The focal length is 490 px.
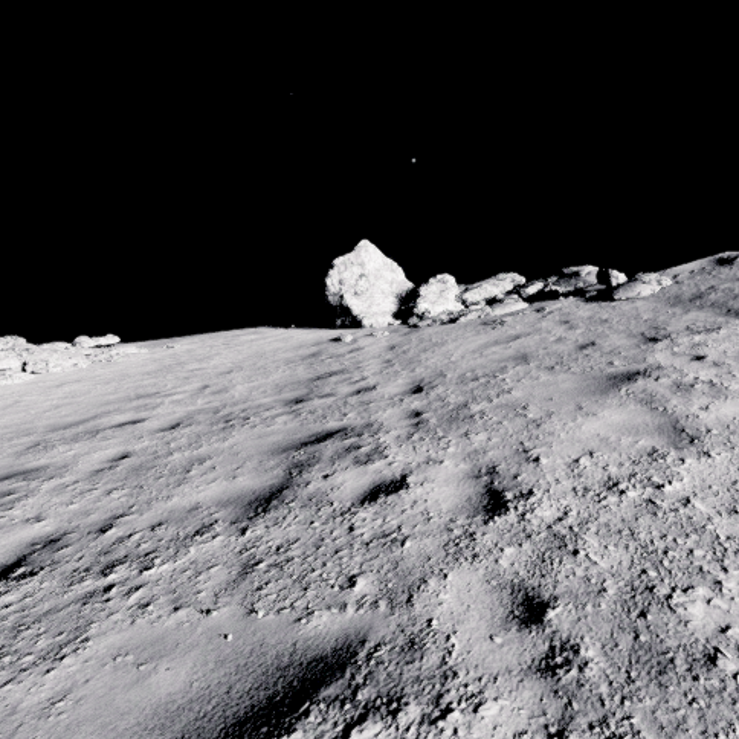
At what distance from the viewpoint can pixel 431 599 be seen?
2974 mm

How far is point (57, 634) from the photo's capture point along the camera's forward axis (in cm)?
313

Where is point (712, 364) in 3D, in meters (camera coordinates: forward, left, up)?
(6.72, -4.68, 0.08)

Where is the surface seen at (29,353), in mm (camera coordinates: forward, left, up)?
(14333, 10042, 489)

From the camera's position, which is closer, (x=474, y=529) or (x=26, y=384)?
(x=474, y=529)

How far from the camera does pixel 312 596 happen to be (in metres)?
3.17

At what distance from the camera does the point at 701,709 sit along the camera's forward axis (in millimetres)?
2064

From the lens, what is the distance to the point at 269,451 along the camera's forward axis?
6.20 metres

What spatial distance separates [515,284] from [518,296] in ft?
8.53

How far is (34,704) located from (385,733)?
6.07 feet

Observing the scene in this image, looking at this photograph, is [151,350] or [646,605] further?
[151,350]

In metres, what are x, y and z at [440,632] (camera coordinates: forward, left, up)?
(2.68, -0.38, -1.42)

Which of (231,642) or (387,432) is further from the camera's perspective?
(387,432)

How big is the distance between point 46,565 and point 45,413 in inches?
272

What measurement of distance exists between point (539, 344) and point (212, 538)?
768 cm

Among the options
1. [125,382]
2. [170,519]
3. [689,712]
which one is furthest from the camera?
[125,382]

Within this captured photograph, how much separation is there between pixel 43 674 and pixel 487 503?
3.20 metres

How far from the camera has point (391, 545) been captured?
3.69m

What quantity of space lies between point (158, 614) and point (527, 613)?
231 centimetres

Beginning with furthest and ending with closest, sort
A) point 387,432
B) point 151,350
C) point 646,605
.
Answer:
1. point 151,350
2. point 387,432
3. point 646,605

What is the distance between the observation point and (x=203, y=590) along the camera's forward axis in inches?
135

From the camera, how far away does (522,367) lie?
8363 millimetres

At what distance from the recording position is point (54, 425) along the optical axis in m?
8.83
